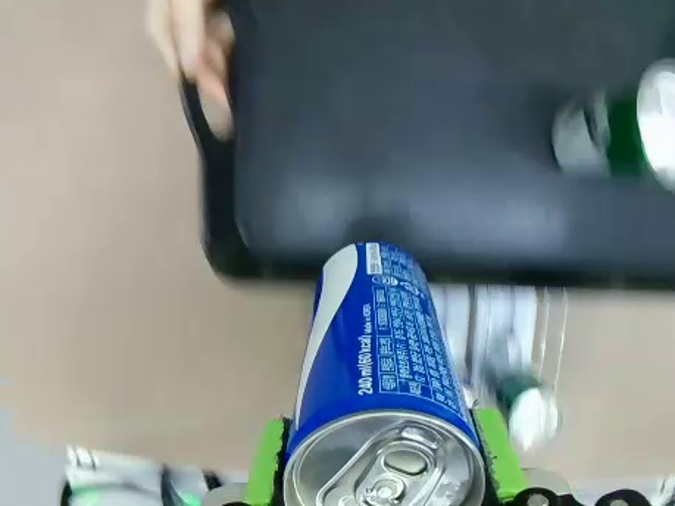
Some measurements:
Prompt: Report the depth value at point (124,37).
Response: Approximately 54.2 centimetres.

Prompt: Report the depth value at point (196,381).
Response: Approximately 58.9 centimetres.

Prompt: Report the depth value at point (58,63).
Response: Approximately 55.0 centimetres.

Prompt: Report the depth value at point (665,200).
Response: Approximately 35.1 centimetres.

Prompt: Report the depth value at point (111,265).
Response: Approximately 57.7 centimetres.

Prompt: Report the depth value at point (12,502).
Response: Approximately 164.0 centimetres.

